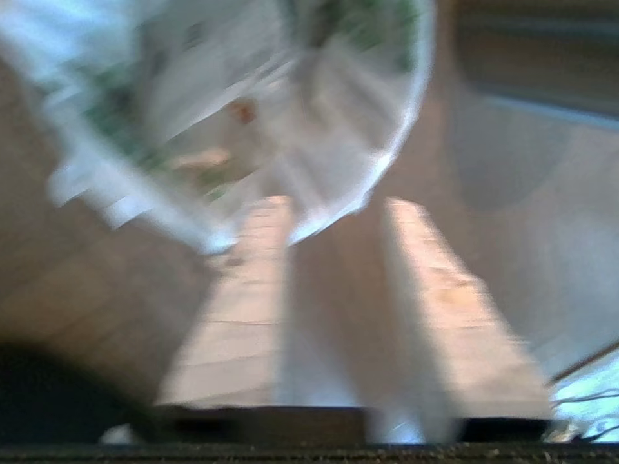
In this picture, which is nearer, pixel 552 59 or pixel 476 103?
pixel 552 59

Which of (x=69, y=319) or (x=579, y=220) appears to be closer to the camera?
(x=69, y=319)

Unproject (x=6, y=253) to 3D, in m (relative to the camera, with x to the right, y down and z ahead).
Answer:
(-0.389, 0.028, 0.521)

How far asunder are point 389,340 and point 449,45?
0.50 metres

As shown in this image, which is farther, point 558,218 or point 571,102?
point 558,218

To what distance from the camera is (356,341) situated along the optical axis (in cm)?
74.5

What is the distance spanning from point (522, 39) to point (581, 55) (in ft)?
0.24

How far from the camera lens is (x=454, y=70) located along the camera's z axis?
55.8cm

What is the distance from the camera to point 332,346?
0.74 m

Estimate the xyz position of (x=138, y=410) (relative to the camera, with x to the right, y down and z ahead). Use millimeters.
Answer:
(-275, 287, 657)

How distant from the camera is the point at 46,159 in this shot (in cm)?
48.9

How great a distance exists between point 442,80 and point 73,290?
58.1 cm

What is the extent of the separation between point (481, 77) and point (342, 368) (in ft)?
1.75

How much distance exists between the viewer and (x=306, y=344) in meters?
0.72

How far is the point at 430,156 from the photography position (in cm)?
60.9

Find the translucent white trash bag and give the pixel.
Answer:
(249, 109)

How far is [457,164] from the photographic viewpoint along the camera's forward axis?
627mm

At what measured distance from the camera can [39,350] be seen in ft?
1.91
